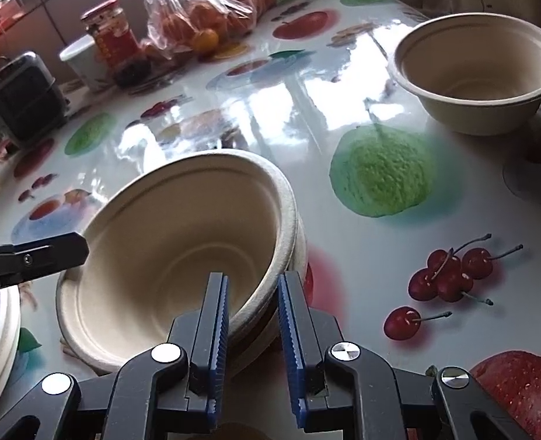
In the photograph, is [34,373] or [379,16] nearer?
[34,373]

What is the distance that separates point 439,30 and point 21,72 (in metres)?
0.55

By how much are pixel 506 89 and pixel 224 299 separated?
261 mm

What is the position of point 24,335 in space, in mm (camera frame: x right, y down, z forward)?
(-196, 98, 231)

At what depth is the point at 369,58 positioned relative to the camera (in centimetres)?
32.8

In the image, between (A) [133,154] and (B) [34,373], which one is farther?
(A) [133,154]

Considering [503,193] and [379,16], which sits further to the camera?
[379,16]

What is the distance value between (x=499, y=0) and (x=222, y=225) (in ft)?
1.65

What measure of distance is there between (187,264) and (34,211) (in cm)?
26.4

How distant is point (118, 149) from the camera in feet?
1.21

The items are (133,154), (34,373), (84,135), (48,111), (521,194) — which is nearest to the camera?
(521,194)

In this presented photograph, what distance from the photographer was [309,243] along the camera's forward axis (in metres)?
0.22

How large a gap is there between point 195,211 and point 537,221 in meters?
0.20

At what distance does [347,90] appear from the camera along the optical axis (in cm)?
30.6

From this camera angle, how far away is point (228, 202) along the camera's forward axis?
0.20m

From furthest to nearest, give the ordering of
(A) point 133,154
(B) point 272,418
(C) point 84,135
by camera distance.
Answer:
(C) point 84,135 → (A) point 133,154 → (B) point 272,418

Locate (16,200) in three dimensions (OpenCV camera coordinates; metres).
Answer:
(-0.327, -0.018, 0.381)

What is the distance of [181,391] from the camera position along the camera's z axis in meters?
0.07

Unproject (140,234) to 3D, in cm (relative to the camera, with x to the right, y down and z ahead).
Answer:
(-7.7, 1.0, 20.4)

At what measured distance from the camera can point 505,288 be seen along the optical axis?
0.15 m

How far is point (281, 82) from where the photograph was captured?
0.35m

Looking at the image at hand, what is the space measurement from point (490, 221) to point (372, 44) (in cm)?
25.2

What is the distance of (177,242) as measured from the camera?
21.0 cm
